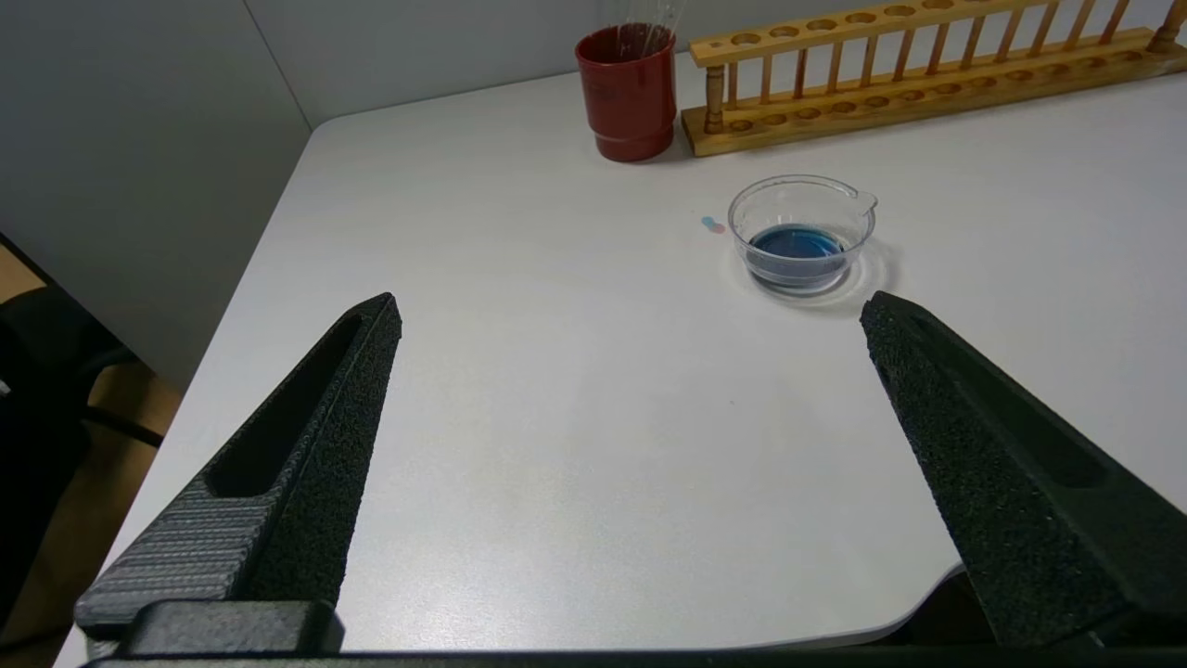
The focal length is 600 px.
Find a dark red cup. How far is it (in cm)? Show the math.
Position in the image: (628, 84)
Edge pixels: (584, 99), (673, 86)
Span in pixels = sqrt((673 - 584)^2 + (99 - 86)^2) = 90 px
Physical span ≈ 7.2 cm
Depth = focal length * physical span / span in pixels = 600 * 7.2 / 90 = 48.0 cm
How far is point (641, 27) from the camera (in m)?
0.497
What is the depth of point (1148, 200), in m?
0.386
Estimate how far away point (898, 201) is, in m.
0.424
